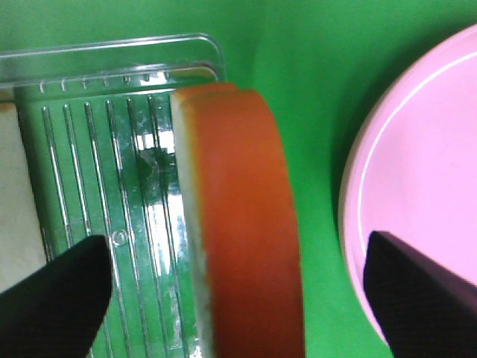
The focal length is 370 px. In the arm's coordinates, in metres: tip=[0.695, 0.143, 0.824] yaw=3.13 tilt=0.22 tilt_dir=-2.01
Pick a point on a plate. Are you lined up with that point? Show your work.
Plate: at (410, 183)
Spot straight below the gripper: (236, 259)
Offset right in the picture ≈ 0.108 m
Offset up in the picture ≈ 0.007 m
Picture right, in the arm's axes = (cos(yaw), sin(yaw)) = (cos(3.13), sin(3.13)) = (-1.000, 0.012)
Picture up, in the arm's axes = (-sin(yaw), cos(yaw)) = (-0.012, -1.000)
Move = offset right * picture right + offset up * picture up = 0.108 * (-1.000, 0.012) + 0.007 * (-0.012, -1.000) = (-0.108, -0.006) m
Target = tip + move = (0.695, 0.143) + (-0.108, -0.006) = (0.587, 0.137) m
Distance to move = sqrt((-0.108)^2 + (-0.006)^2) = 0.108 m
Lined up (within 0.02 m)? 0.108 >= 0.02, so no
